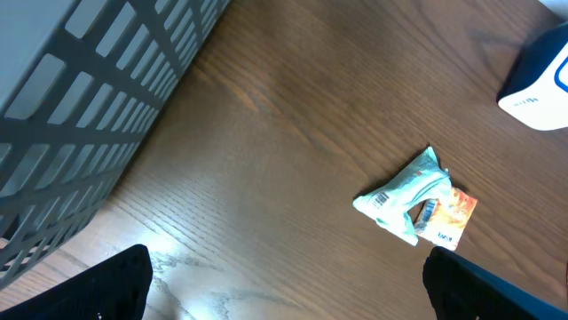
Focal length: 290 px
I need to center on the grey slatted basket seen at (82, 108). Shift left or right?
Left, that's it.

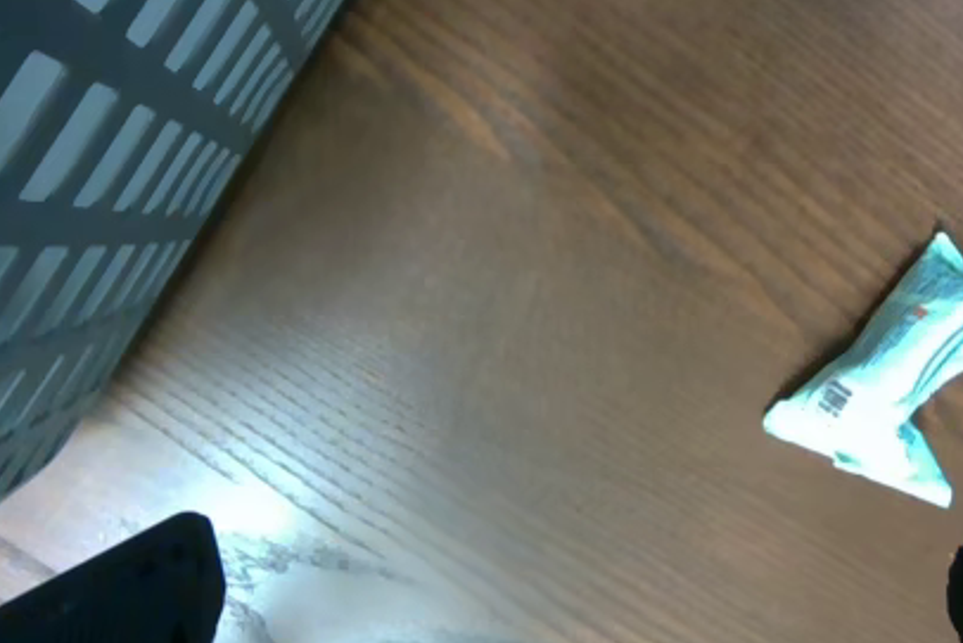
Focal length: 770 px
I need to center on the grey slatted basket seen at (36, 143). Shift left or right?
Left, that's it.

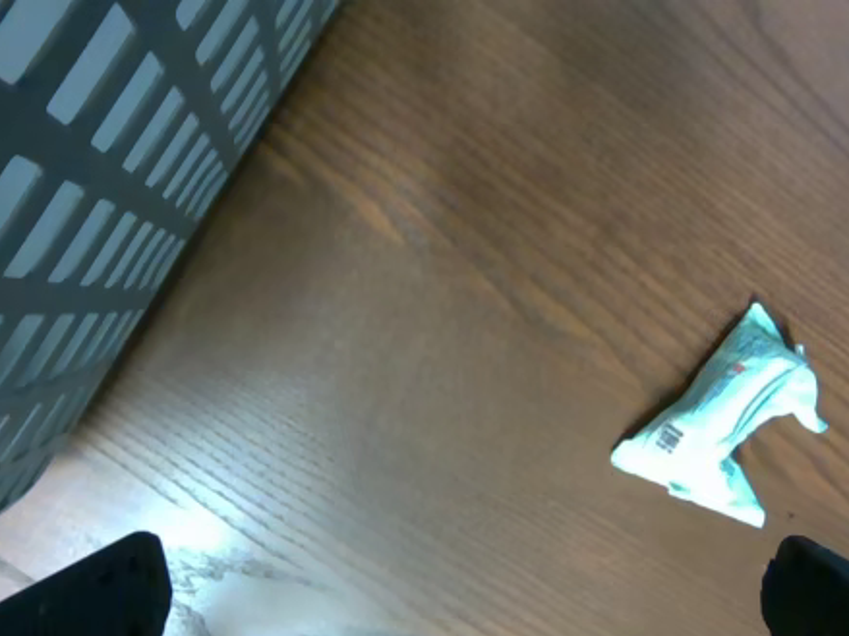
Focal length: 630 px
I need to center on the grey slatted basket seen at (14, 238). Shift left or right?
Left, that's it.

